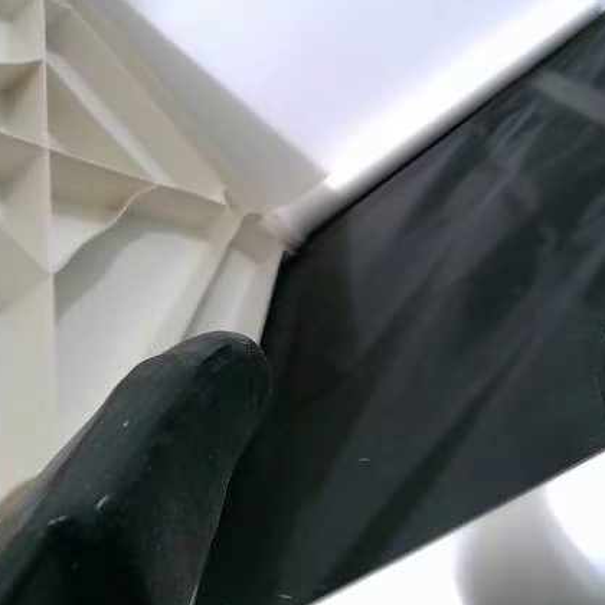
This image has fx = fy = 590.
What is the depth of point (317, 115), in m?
0.601
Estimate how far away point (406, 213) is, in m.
0.511
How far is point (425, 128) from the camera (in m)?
0.605
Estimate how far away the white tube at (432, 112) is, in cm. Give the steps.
Physical size ≈ 5.1 cm
Edges: (416, 91), (446, 131)
Apparent size = √((446 − 416)² + (131 − 91)²) = 50 px
Distance = focal length × physical size ÷ apparent size = 590 × 5.1 ÷ 50 = 60.2 cm
